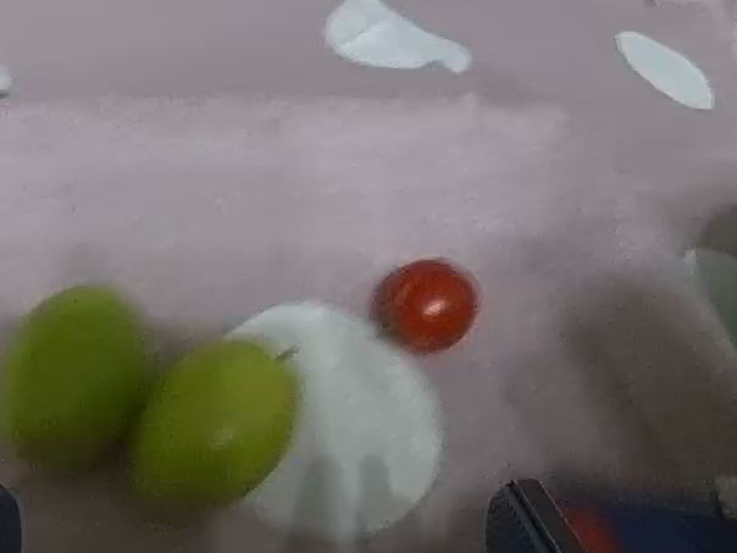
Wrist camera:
Operator: Sliding the green fruit @ (x=77, y=371) toward the red tomato @ (x=430, y=299)? Push it right or left, as the camera sees it? Format: JSON
Robot: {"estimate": "right"}
Operator: A lid slides in horizontally and hides the red tomato @ (x=430, y=299) only after hiding the green fruit @ (x=77, y=371). From which side of the image does it enter: right or left? Format: JSON
Robot: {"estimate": "left"}
